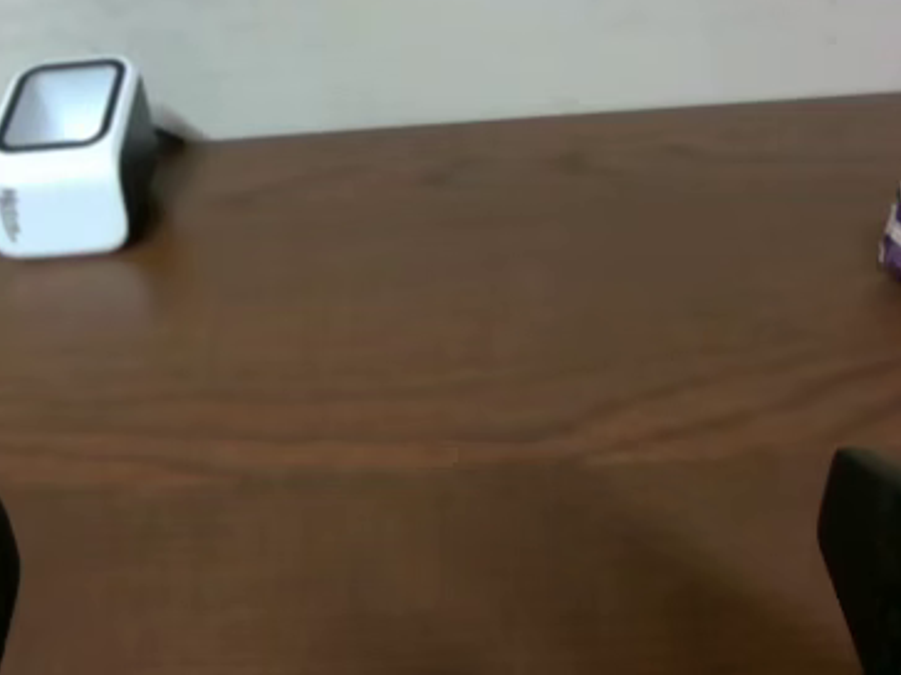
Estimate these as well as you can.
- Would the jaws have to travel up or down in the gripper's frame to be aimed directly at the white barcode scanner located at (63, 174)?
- down
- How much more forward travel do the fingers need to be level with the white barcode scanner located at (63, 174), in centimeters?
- 36.2 cm
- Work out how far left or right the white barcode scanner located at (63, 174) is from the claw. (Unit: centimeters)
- 19.2 cm to the left
